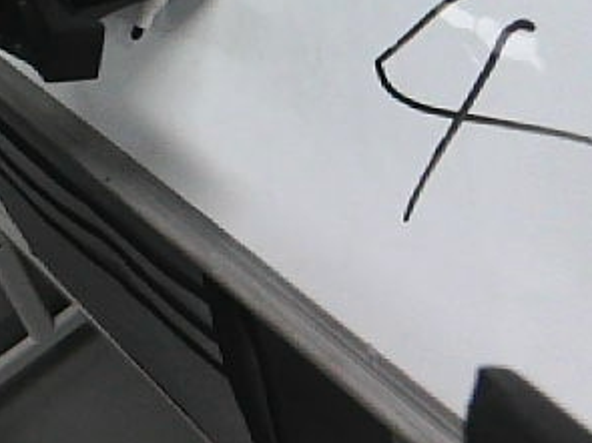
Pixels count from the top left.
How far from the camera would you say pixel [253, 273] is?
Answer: around 0.396 metres
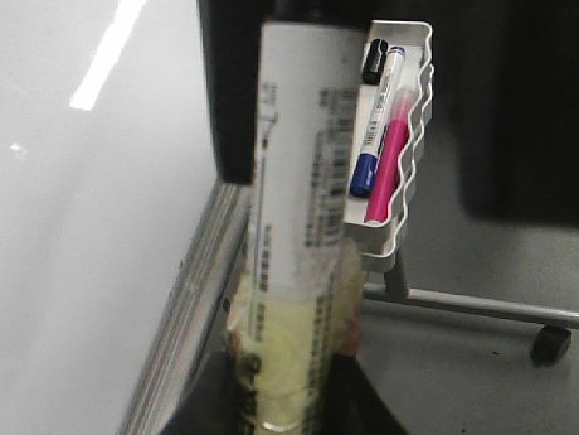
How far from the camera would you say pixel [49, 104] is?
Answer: around 0.221 metres
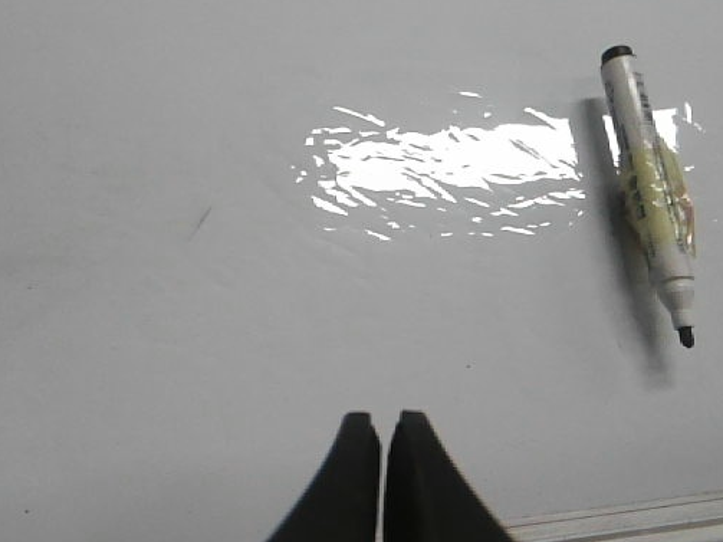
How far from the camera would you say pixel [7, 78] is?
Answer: around 0.312 metres
